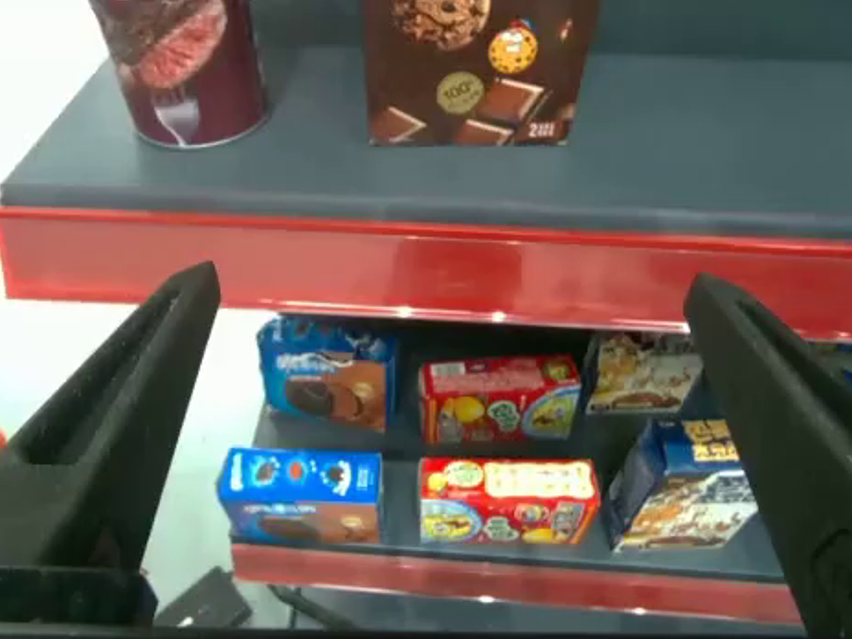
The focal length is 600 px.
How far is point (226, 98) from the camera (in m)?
0.253
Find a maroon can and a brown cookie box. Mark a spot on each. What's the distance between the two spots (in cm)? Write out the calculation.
Maroon can: pixel (177, 28), depth: about 22.6 cm
Brown cookie box: pixel (474, 46), depth: about 22.8 cm
Gap in the image plane: about 11.3 cm
Depth gap = 22.8 - 22.6 = 0.2 cm
Distance = sqrt(gap in the image plane^2 + depth gap^2) = sqrt(11.3^2 + 0.2^2) = 11.3 cm
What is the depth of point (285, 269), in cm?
24.8
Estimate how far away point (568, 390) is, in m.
0.507
